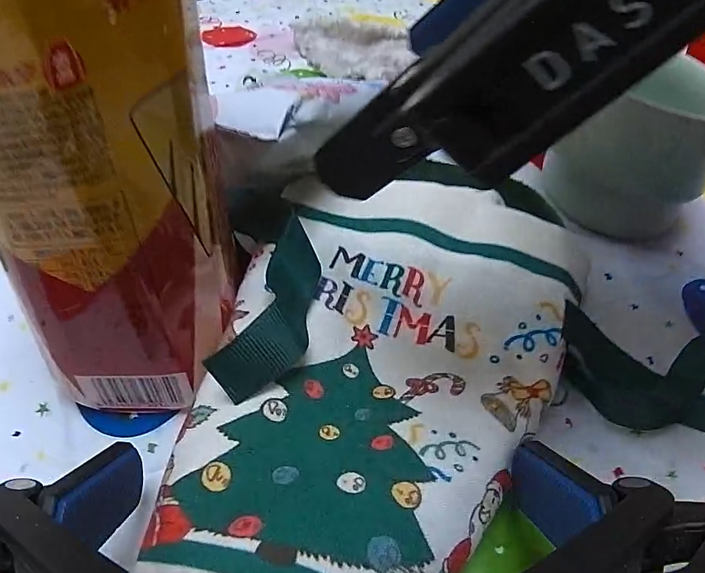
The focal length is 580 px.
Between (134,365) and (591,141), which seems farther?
(591,141)

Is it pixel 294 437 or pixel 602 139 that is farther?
pixel 602 139

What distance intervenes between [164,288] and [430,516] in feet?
0.271

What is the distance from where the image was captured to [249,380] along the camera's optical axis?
0.462 ft

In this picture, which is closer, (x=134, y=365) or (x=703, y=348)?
(x=134, y=365)

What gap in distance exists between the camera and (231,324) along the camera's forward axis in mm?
159

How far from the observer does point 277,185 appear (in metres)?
0.193

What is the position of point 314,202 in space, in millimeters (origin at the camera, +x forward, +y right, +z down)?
(199, -13, -29)

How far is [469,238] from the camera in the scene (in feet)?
0.626

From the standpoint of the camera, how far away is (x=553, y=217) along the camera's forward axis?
0.209 m

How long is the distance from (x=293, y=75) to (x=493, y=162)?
0.269 meters

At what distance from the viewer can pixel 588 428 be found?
170 mm

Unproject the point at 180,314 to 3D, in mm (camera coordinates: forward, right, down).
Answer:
(142, -44, 7)

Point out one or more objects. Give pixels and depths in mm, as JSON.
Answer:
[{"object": "tea bottle", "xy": [81, 128], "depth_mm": 100}, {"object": "pale green cup", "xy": [642, 159], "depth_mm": 198}]

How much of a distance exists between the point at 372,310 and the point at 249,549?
0.276 feet

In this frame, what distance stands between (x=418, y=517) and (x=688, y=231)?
0.210 metres

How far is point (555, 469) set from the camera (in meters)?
0.110

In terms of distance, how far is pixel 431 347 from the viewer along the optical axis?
16.4 centimetres
